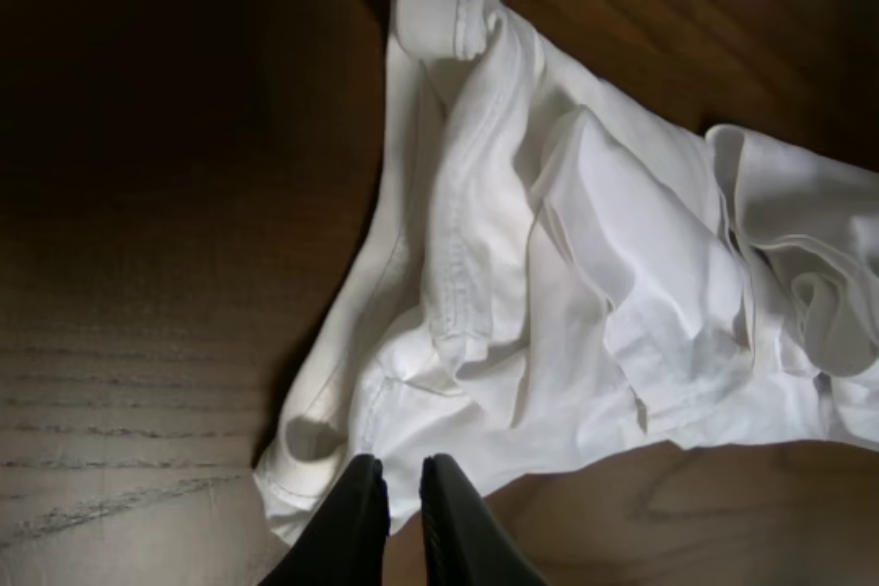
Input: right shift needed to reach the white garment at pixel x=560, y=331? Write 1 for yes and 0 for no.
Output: 1
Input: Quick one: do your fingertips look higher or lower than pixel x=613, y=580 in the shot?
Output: higher
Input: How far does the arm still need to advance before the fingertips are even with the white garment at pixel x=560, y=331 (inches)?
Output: approximately 4.0 in
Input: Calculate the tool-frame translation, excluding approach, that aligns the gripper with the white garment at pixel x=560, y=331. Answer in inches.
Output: right: 2.3 in and down: 1.1 in
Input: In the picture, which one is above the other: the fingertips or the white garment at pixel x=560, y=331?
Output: the white garment at pixel x=560, y=331
